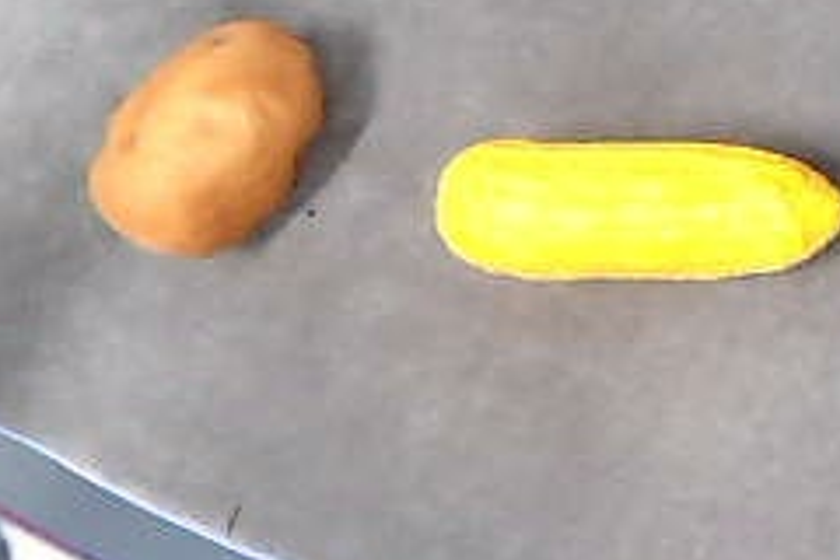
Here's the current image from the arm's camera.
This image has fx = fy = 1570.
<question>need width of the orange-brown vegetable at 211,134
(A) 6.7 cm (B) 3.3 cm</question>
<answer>(A) 6.7 cm</answer>
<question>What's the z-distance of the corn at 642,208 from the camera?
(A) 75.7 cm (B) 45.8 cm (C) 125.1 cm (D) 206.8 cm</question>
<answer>(B) 45.8 cm</answer>
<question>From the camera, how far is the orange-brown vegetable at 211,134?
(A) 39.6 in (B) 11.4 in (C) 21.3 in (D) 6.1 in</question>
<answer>(C) 21.3 in</answer>
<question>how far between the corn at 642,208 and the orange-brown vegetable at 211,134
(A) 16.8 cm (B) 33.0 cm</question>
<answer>(A) 16.8 cm</answer>
